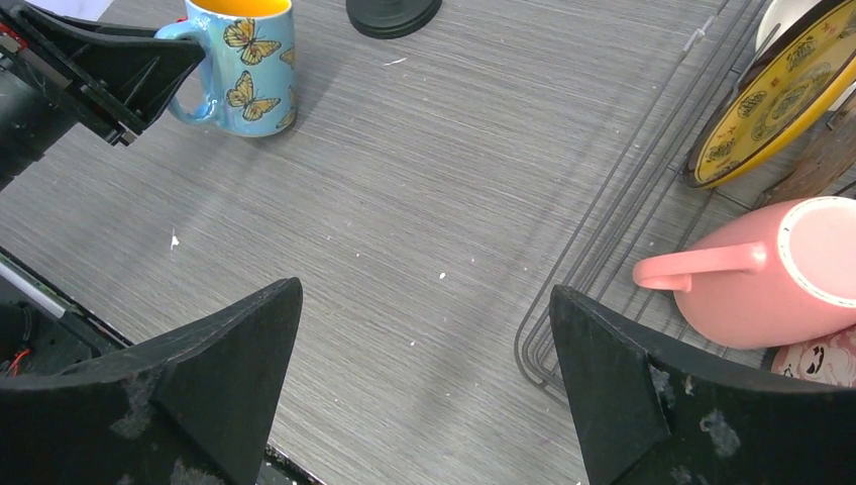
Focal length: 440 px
(1) Of right or left, which half of the picture lacks the pink mug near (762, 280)?
Solution: left
(2) In standard pixel coordinates, does the blue handle have a larger x-coordinate than the pink mug?
Solution: no
(3) Is the orange butterfly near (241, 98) less or more of a hazard to an arm working on the left side of the view than to one on the right?
Solution: more
(4) Cutting the print down the middle and keeping only the right piece, would you still have most of the orange butterfly?
Solution: no
(5) For someone looking through this camera's viewfinder, is the blue handle on their right or left?
Solution: left
(6) In a depth image where larger numbers mean farther from the camera, which would have the larger value, the pink mug or the blue handle?
Solution: the blue handle
